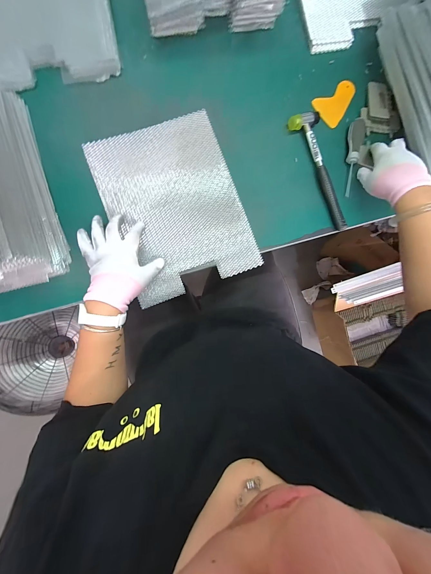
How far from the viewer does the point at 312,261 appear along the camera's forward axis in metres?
1.22

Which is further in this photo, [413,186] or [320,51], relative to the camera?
[320,51]

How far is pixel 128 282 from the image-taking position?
363 millimetres

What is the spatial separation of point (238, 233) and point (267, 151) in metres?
0.19

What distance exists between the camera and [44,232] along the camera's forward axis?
1.282 feet

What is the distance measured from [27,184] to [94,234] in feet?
0.44

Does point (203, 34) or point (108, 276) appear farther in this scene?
point (203, 34)

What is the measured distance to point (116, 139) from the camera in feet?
1.45

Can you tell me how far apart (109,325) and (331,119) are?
58.5 cm

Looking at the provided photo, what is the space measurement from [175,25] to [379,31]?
0.39 meters

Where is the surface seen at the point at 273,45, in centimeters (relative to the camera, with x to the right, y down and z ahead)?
(11.9, -49.3, 46.8)

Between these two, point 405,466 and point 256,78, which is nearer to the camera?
point 405,466

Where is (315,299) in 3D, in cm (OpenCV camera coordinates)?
(50.5, 6.1, 115.9)

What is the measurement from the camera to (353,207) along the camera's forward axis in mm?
464

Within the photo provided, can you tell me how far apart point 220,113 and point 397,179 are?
1.178 ft

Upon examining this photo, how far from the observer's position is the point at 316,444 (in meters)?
0.21

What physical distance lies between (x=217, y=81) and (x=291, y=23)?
195 mm

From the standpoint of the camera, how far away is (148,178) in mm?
447

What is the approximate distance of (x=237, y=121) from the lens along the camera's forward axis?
0.48 metres

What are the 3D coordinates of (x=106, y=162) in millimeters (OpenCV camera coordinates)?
(-208, -238, 437)

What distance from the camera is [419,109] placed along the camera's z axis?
1.335ft

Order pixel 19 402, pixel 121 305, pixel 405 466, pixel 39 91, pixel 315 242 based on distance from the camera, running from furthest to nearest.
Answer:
pixel 315 242, pixel 19 402, pixel 39 91, pixel 121 305, pixel 405 466

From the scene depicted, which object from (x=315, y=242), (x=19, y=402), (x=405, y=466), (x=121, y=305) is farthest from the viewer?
(x=315, y=242)
